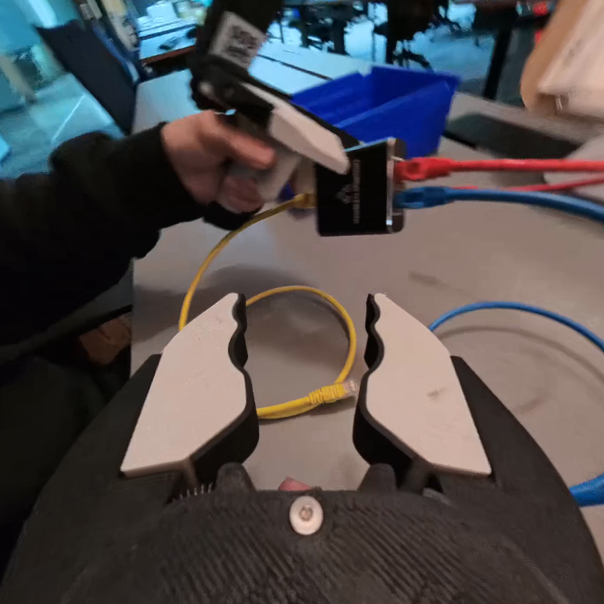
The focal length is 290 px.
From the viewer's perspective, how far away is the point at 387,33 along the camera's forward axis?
2.870 meters

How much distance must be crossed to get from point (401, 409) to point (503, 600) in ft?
0.120

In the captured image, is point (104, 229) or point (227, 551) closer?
point (227, 551)

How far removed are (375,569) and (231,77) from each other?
242 millimetres

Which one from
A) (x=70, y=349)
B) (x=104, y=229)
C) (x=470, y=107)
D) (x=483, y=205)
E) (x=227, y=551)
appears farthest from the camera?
(x=470, y=107)

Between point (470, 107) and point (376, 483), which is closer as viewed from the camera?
point (376, 483)

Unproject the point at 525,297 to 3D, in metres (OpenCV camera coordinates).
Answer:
(0.217, -0.003, 0.278)

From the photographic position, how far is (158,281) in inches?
15.83

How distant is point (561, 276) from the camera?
287 millimetres

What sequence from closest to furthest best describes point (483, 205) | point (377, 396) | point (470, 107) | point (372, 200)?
point (377, 396) → point (372, 200) → point (483, 205) → point (470, 107)

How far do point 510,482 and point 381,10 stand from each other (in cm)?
493.3

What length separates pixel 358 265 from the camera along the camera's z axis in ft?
1.154

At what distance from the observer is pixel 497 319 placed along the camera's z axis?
10.51 inches

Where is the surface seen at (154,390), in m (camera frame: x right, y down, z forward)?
(-0.040, 0.024, 0.078)

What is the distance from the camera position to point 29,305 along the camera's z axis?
30.1 cm

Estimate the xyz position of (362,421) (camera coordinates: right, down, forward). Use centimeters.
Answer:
(1.5, 3.1, 7.1)

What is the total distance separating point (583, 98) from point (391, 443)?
42.5cm

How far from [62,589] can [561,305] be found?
1.171 ft

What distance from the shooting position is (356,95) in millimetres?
582

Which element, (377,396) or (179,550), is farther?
(377,396)

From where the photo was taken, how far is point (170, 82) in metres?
1.348

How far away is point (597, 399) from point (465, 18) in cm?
628.4

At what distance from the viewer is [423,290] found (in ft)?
1.005
